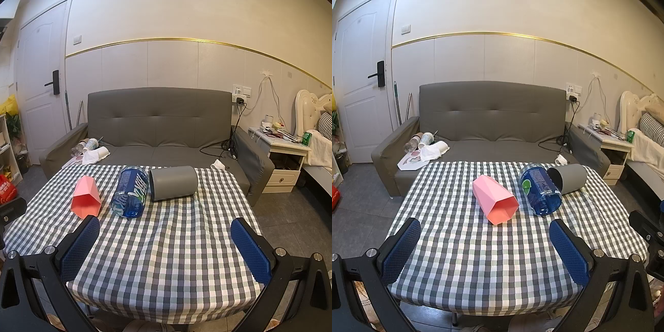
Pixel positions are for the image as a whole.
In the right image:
Prompt: Tell me by how much the checked tablecloth at x=480, y=260 is farther from the camera than the surface at x=493, y=289.
A) 4 cm B) 6 cm C) 9 cm
Response: A

Prompt: Please report the distance between the lens and the grey cup at x=568, y=179.
A) 62 cm B) 19 cm C) 113 cm D) 34 cm
Response: D

Prompt: For this photo, is the pink faceted cup at x=494, y=199 or the grey sofa at x=490, y=120 closer to the camera?
A) the grey sofa B) the pink faceted cup
Response: B

